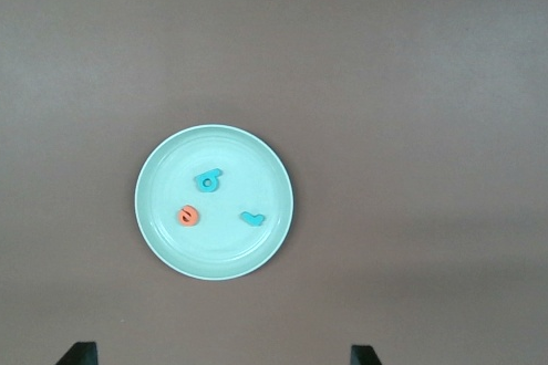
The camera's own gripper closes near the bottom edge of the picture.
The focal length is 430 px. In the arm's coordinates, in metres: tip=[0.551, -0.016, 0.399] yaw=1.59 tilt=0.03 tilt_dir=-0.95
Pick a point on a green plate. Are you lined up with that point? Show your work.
Green plate: at (243, 205)
Spot straight below the gripper: (252, 204)
Gap right in the image ~ -0.012 m
Gap up in the image ~ -0.001 m
Image right, in the arm's axes = (cos(yaw), sin(yaw)) = (cos(1.59), sin(1.59)) = (-0.019, 1.000)
Image up, in the arm's axes = (-sin(yaw), cos(yaw)) = (-1.000, -0.019)
Move = gap right * image right + gap up * image up = -0.012 * (-0.019, 1.000) + (-0.001) * (-1.000, -0.019) = (0.001, -0.012) m
Target = tip + move = (0.551, -0.016) + (0.001, -0.012) = (0.552, -0.028) m
Length of the move = sqrt(0.001**2 + (-0.012)**2) = 0.012 m
Lined up (within 0.02 m)? 0.012 < 0.02, so yes
